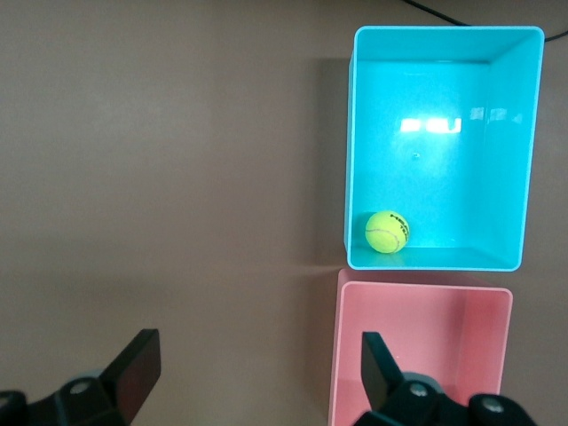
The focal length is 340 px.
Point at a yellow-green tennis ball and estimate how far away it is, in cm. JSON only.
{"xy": [387, 230], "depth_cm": 50.7}
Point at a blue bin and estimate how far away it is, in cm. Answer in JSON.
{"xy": [445, 97], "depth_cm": 53.8}
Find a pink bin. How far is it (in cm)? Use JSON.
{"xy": [442, 324], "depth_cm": 58.0}
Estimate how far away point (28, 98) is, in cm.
54.5
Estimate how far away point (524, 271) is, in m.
0.56
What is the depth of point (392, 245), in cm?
51.5
